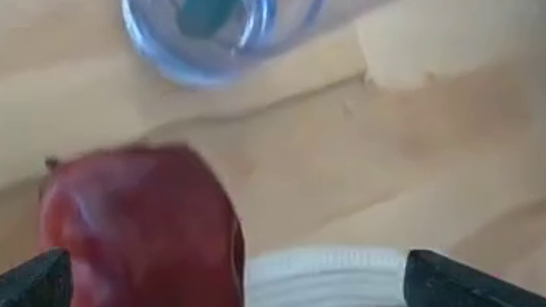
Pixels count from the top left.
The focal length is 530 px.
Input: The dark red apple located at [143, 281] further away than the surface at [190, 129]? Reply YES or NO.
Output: NO
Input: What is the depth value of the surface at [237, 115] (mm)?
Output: Roughly 211mm.
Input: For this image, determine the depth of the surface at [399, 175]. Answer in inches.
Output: Roughly 9.8in from the viewpoint.
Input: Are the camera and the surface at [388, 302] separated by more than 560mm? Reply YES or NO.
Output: NO
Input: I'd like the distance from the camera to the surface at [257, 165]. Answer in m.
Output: The camera is 0.211m from the surface at [257, 165].
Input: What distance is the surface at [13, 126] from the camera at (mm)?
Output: Estimated at 165mm.
